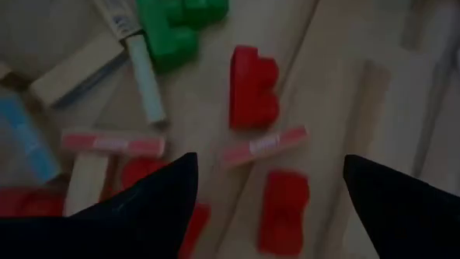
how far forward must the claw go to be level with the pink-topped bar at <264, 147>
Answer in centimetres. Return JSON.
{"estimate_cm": 10}
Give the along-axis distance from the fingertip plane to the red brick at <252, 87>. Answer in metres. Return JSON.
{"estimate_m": 0.11}
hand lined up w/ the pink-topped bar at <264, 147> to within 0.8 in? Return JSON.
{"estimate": false}
